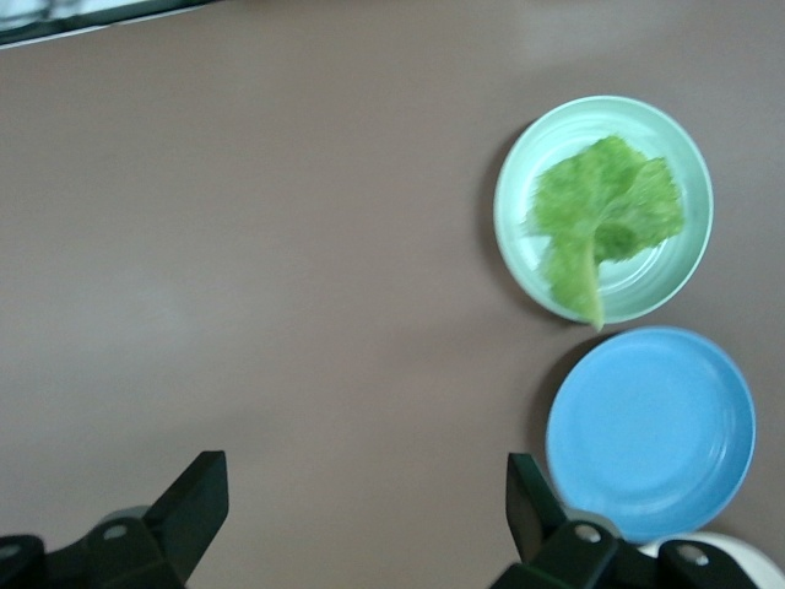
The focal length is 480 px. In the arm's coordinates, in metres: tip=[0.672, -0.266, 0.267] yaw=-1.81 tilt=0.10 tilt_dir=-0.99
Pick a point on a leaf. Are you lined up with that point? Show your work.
Leaf: pixel (601, 215)
Spot straight below the gripper: (366, 363)
Offset right in the image ≈ 0.210 m
Offset up in the image ≈ 0.130 m
Image right, in the arm's axes = (cos(yaw), sin(yaw)) = (cos(-1.81), sin(-1.81)) = (-0.237, -0.972)
Image up, in the arm's axes = (-sin(yaw), cos(yaw)) = (0.972, -0.237)
Move = offset right × image right + offset up × image up = 0.210 × (-0.237, -0.972) + 0.130 × (0.972, -0.237) = (0.077, -0.235) m
Target = tip + move = (0.672, -0.266) + (0.077, -0.235) = (0.749, -0.501) m
Length of the move = √(0.077² + (-0.235)²) = 0.247 m
Lined up (within 0.02 m)? 0.247 ≥ 0.02, so no
